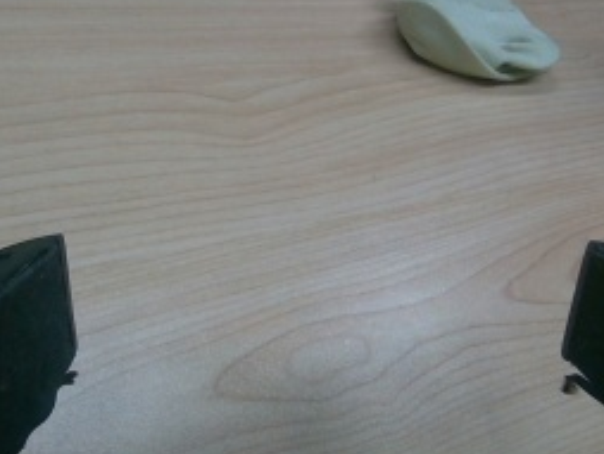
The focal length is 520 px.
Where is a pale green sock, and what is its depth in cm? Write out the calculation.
Location: (464, 27)
Opposite edges: (398, 2), (557, 57)
Apparent size = √((557 - 398)² + (57 - 2)²) = 168 px
Actual size ≈ 8.5 cm
Distance = focal length × actual size / apparent size = 520 × 8.5 / 168 = 26.3 cm
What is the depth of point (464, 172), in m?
0.205
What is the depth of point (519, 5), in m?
0.334
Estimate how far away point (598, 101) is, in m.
0.261
